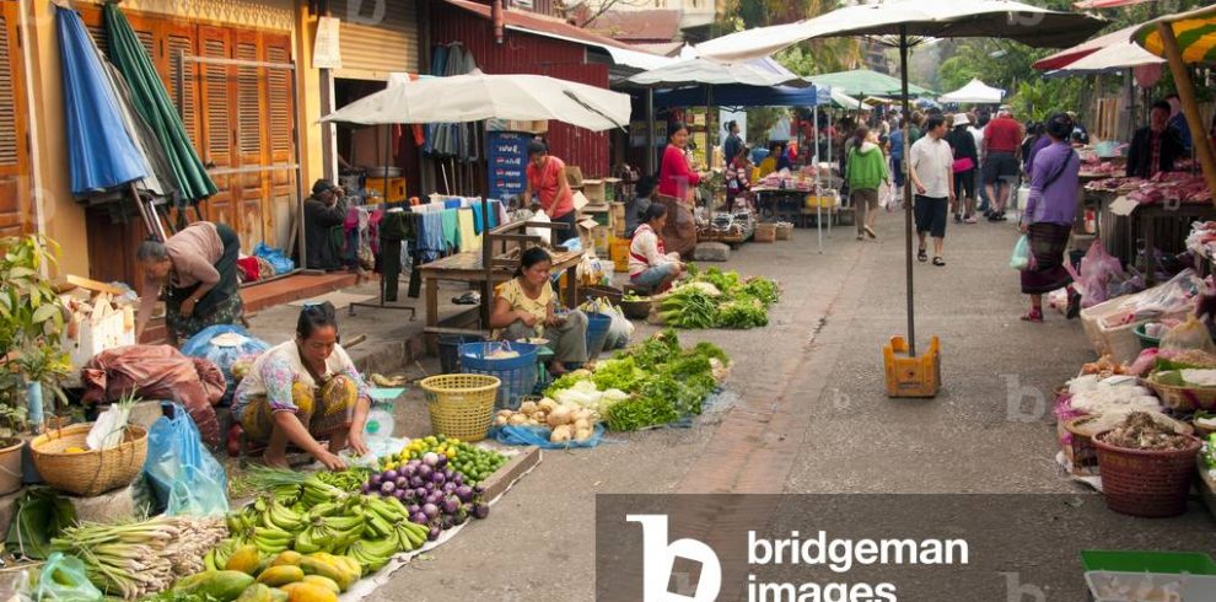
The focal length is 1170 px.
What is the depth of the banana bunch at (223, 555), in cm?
560.2
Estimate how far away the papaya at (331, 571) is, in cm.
535.5
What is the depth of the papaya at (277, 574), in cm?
517.6
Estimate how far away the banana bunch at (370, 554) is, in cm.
566.4
